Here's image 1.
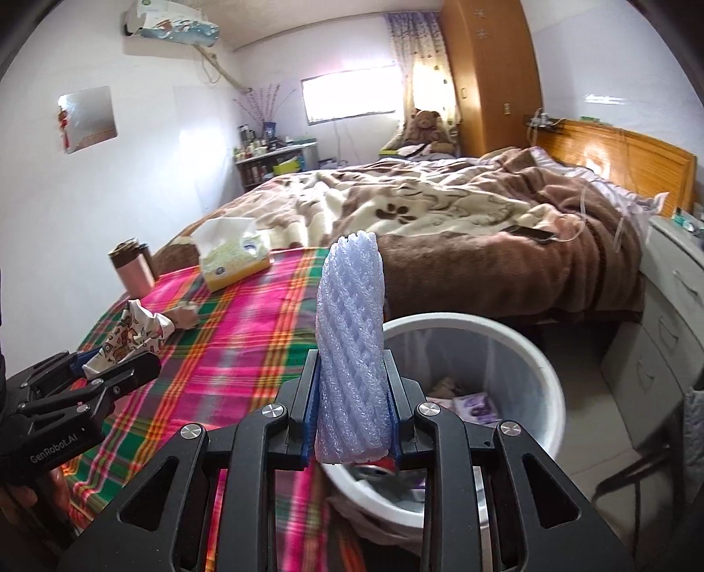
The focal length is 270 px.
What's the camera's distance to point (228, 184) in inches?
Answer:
85.5
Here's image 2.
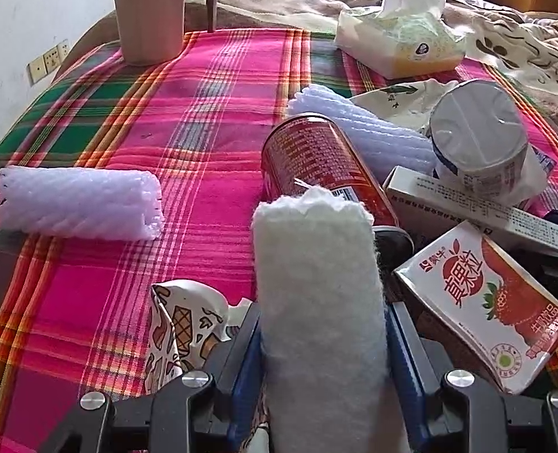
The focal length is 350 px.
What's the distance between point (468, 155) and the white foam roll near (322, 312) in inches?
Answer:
3.9
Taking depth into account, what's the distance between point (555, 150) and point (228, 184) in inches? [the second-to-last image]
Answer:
102.0
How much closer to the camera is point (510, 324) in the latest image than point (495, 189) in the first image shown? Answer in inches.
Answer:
29.9
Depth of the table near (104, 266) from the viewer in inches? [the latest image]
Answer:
6.6
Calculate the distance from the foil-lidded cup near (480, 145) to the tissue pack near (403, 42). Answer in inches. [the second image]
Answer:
8.6
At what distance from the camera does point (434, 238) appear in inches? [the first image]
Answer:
25.1
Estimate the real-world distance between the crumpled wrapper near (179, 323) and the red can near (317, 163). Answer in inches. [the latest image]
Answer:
3.5
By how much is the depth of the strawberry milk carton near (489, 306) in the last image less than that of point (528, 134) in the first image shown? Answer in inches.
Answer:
44.6
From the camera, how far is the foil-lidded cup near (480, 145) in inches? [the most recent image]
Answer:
5.3
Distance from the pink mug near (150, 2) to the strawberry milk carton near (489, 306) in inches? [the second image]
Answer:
14.9
